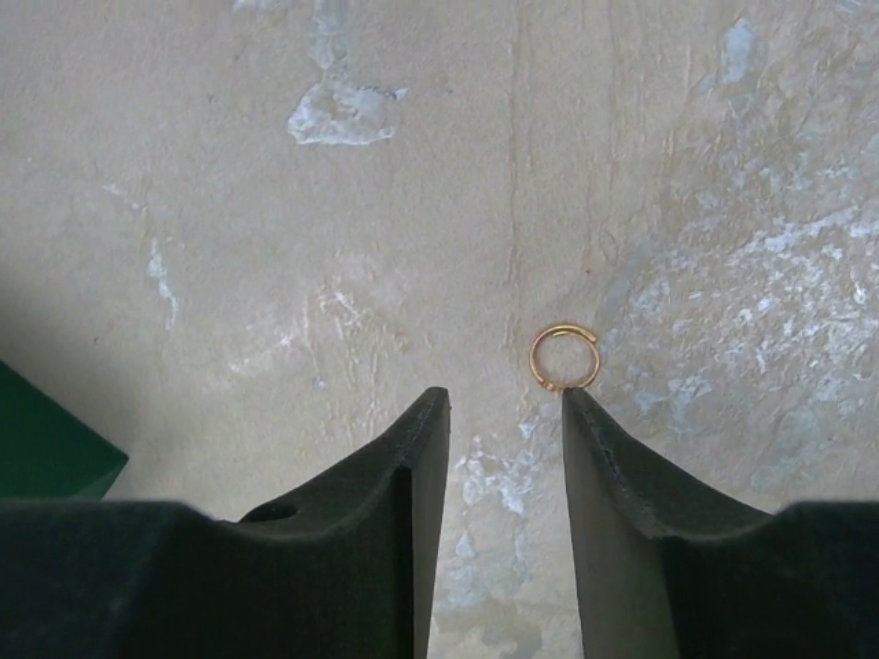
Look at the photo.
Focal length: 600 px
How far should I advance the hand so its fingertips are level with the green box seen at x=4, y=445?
0.9 centimetres.
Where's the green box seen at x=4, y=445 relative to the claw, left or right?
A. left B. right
A
